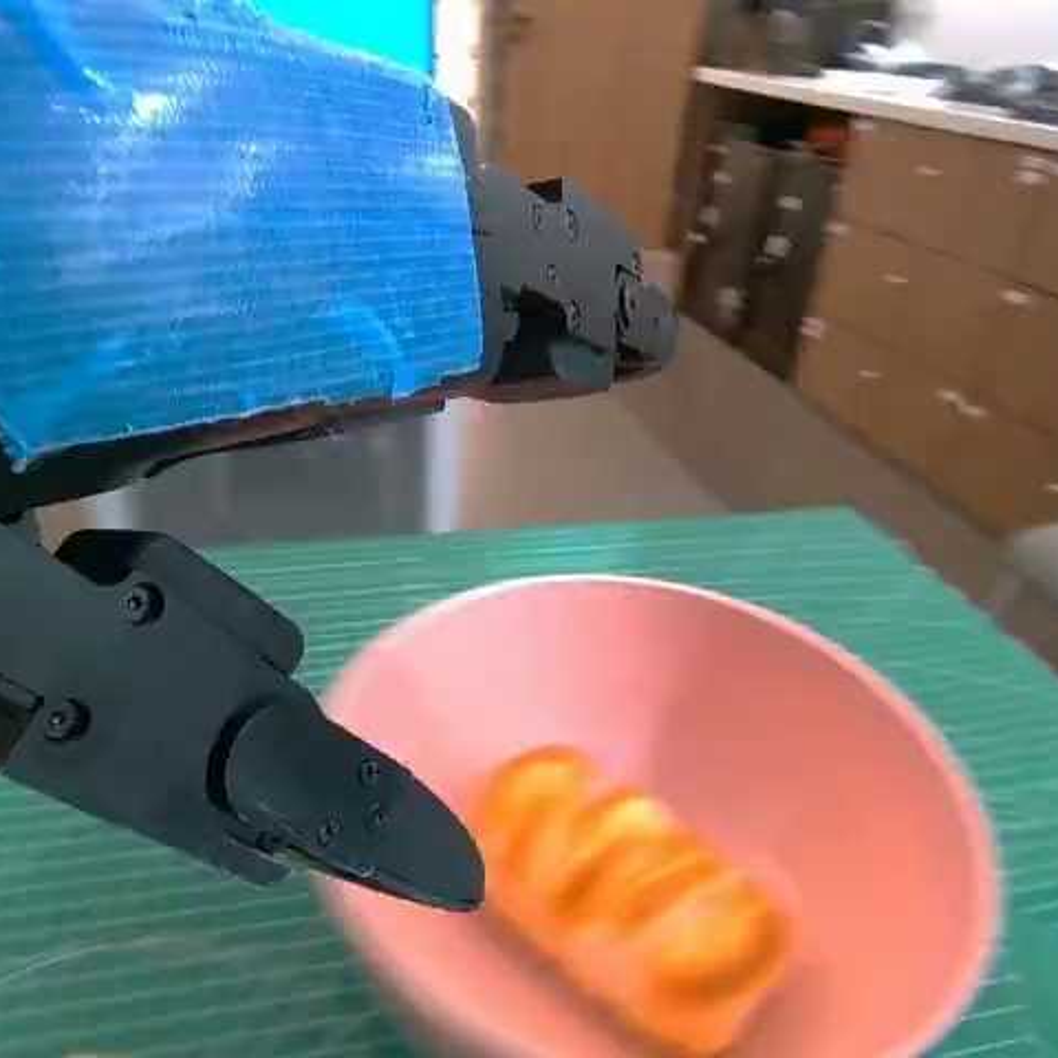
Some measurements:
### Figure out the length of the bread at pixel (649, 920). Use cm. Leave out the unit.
10.7

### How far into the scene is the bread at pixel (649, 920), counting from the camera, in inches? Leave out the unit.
10.1

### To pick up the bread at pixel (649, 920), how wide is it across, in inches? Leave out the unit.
2.4

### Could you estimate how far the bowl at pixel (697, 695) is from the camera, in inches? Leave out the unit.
13.5

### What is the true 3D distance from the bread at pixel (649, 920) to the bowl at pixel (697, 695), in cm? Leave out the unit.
10.5

